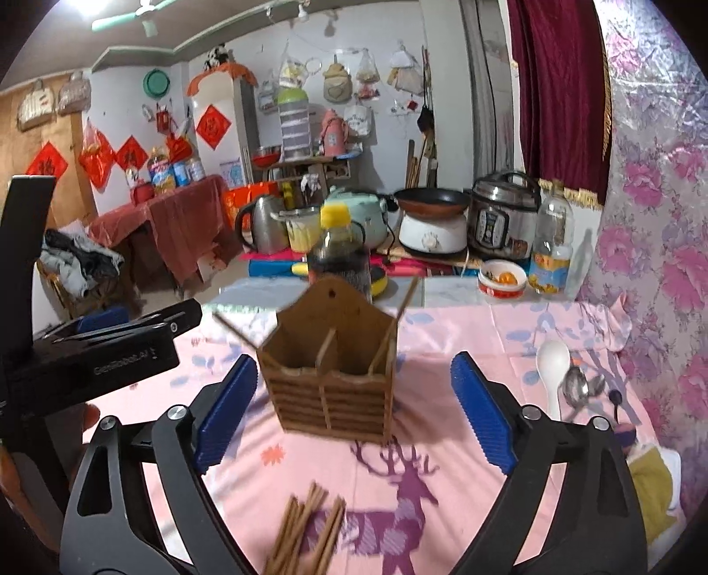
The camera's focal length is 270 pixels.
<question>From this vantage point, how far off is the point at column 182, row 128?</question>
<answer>211.8 centimetres</answer>
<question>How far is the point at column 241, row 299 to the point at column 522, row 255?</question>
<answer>85.5 centimetres</answer>
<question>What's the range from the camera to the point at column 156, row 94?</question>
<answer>174.9 centimetres</answer>
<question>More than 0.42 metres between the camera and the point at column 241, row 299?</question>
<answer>yes</answer>
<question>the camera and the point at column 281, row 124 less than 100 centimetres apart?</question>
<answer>no</answer>
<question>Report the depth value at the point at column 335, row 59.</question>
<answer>176.1 centimetres</answer>
